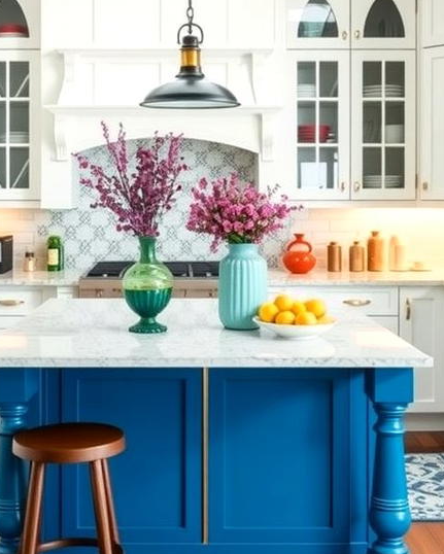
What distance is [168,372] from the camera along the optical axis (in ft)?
10.6

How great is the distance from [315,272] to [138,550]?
2923 mm

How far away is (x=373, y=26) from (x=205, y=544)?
350 centimetres

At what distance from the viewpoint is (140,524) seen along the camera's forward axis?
3.25 m

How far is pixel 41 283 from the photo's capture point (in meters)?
5.28

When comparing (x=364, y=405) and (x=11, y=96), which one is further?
(x=11, y=96)

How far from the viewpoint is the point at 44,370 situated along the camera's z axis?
3.23 m

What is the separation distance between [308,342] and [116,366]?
0.68 meters

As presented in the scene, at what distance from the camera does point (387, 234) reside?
6.06 metres

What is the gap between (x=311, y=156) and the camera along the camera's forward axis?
567 cm

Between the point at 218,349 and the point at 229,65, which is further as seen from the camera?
the point at 229,65

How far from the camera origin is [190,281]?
5233mm

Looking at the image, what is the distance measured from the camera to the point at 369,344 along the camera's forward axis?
313 centimetres

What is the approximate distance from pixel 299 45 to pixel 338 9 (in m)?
0.31

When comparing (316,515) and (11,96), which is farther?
(11,96)

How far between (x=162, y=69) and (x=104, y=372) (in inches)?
106

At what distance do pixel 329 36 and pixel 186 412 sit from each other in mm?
3132

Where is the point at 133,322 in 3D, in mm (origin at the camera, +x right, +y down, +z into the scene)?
(-335, 173, 3569)

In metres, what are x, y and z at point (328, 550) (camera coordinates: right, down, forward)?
(0.36, 0.93, 3.26)

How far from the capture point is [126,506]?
10.6 ft

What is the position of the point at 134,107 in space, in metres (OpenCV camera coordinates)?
(-0.50, -0.97, 5.40)
